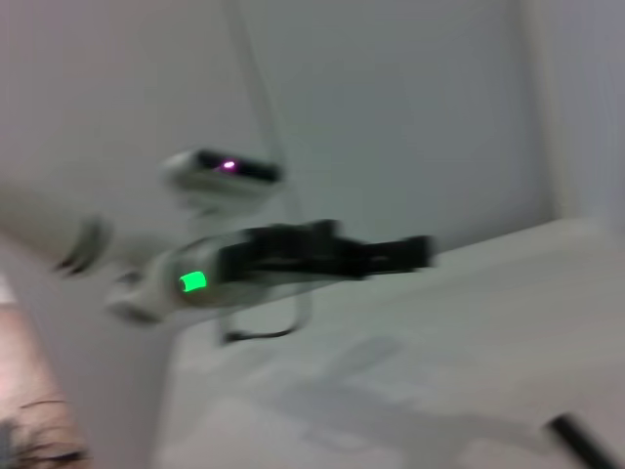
i need the depth for the spot at x=501, y=144
In mm, please. Number only.
=> 826
Estimate how far from the lens the spot at x=298, y=130 is. In mm, please. Number only.
=> 764
Tell me the distance from the viewpoint to the spot at x=104, y=193. In mm, please. Number only.
=> 743
please estimate depth for the spot at x=282, y=111
In mm, please. Number only.
=> 753
Less than 1000 millimeters between the lens and the spot at x=23, y=39?
=> yes
